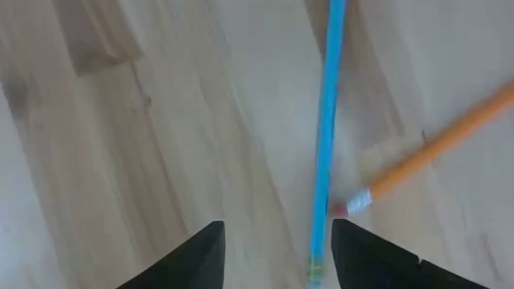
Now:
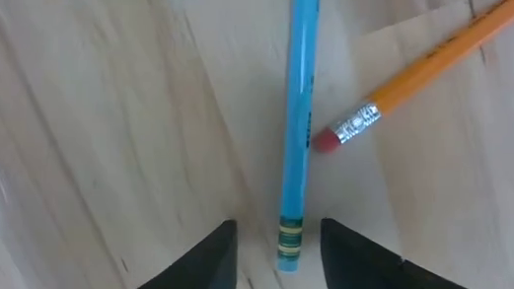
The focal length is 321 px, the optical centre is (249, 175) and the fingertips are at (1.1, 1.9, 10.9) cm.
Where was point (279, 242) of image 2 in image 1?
[308, 274]
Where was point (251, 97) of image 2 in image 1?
[294, 184]
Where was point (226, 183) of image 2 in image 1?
[279, 237]
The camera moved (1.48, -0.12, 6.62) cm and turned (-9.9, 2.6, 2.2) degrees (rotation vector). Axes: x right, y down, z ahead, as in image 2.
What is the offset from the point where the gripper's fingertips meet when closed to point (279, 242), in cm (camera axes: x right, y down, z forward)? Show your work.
Match in image 1: (308, 274)
Lens distortion: small
Corrected for the turn = (308, 274) rotated by (9.9, -2.6, -2.2) degrees = (294, 213)
Parallax in y = 213 - 242 = -29 px
Pixels from centre = 213 - 175 = 38 px
Depth = (focal length · move down - pixels from centre · move ahead) / parallax = (321 · (-0.12) - 38 · 6.62) / (-29) = (-38.52 - 251.56) / (-29) = -290.08 / (-29) = 10.0 cm
Right of the camera = (x - centre x) · depth / focal length = (279 - 249) · 10.0 / 321 = 0.9 cm
Down from the camera = (y - centre y) · depth / focal length = (242 - 175) · 10.0 / 321 = 2.1 cm
Offset = (right, down, depth) - fingertips = (0.9, 2.1, 10.0) - (1.1, 1.9, 10.9) = (-0.2, 0.2, -0.9) cm
Between the fingers? yes
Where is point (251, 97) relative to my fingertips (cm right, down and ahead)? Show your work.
Match in image 1: (294, 184)
Lens distortion: small
Corrected for the turn = (294, 184) rotated by (9.9, -2.6, -2.2) degrees = (279, 127)
Parallax in y = 127 - 97 = 30 px
Pixels from centre = 127 - 175 = -48 px
Depth = (focal length · move down - pixels from centre · move ahead) / parallax = (321 · (-0.12) - (-48) · 6.62) / 30 = (-38.52 - (-317.76)) / 30 = 279.24 / 30 = 9.3 cm
Right of the camera = (x - centre x) · depth / focal length = (251 - 249) · 9.3 / 321 = 0.1 cm
Down from the camera = (y - centre y) · depth / focal length = (97 - 175) · 9.3 / 321 = -2.3 cm
Offset = (right, down, depth) - fingertips = (0.1, -2.3, 9.3) - (1.1, 1.9, 10.9) = (-1.0, -4.2, -1.6) cm
Between the fingers? no
